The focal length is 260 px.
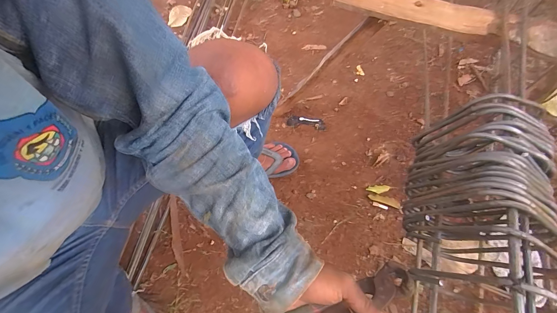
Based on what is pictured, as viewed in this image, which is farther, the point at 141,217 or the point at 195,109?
the point at 141,217

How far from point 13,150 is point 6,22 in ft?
0.247

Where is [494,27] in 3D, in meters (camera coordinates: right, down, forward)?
(0.290, -0.174, 0.352)

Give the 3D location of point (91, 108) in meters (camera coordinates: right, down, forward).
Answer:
(-0.140, -0.036, 0.196)

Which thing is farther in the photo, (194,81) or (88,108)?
(194,81)

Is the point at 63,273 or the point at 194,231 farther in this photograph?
the point at 194,231

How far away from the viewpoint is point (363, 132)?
2.618 ft

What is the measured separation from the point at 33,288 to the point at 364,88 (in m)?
0.909

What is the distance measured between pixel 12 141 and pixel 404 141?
0.821 meters

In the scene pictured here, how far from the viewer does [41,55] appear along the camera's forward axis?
152mm

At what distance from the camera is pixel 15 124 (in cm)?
14.9

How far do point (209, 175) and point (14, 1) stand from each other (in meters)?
0.171

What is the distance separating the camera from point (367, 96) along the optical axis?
0.872 m

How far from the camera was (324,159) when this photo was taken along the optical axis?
29.57 inches

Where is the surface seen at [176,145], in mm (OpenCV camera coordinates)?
(-96, -10, 246)

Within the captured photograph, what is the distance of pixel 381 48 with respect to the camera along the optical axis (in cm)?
97.3

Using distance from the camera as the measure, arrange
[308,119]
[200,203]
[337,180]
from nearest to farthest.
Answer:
[200,203] < [337,180] < [308,119]

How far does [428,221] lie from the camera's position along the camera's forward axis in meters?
0.294

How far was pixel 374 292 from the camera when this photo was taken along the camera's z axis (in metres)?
0.285

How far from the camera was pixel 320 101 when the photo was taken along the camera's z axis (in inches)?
33.35

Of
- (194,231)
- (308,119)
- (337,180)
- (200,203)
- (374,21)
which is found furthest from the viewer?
(308,119)

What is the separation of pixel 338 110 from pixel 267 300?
66.8 cm

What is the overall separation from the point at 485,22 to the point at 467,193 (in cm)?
25.8
